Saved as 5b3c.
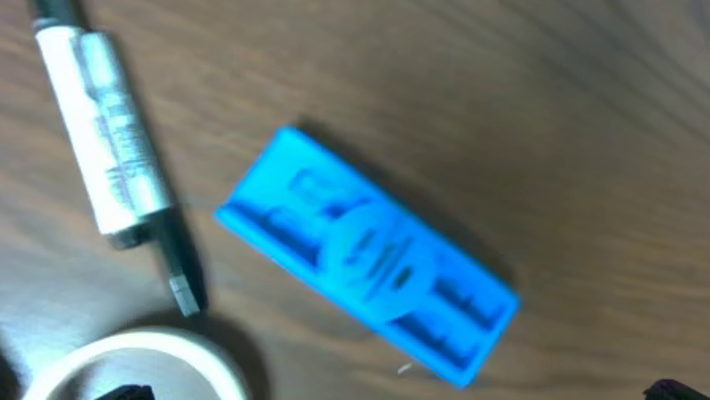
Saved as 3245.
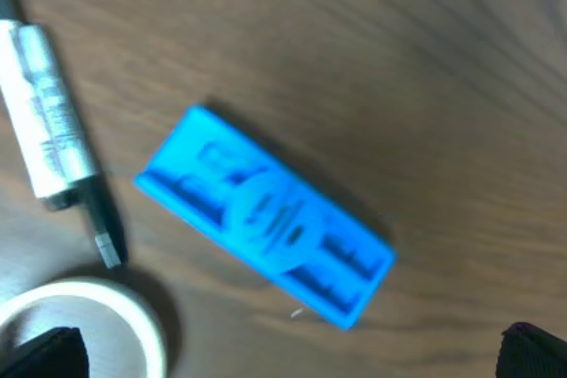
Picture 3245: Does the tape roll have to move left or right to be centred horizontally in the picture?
right
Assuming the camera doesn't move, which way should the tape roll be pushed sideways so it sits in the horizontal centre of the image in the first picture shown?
right
